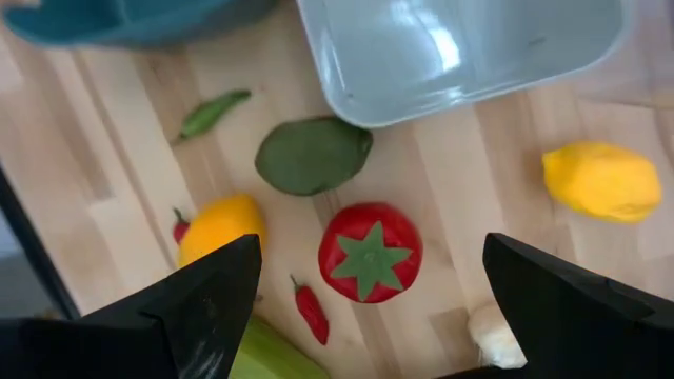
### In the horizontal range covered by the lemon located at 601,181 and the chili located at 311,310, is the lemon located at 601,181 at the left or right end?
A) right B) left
A) right

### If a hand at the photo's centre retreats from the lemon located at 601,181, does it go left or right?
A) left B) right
A) left

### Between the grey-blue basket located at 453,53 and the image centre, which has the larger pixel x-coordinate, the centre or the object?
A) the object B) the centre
A) the object

